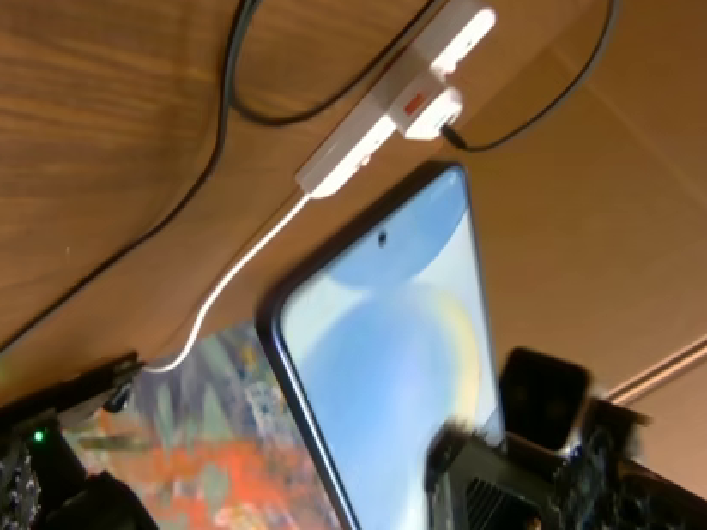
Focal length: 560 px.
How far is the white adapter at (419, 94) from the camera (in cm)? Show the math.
Physical size: about 19.1 cm
Endpoints: (340, 186), (492, 11)
Size in pixels = sqrt((492 - 340)^2 + (186 - 11)^2) = 232 px
Depth = focal length * physical size / size in pixels = 560 * 19.1 / 232 = 46.1 cm
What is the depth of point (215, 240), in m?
0.503
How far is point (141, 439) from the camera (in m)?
1.266
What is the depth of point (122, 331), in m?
0.532
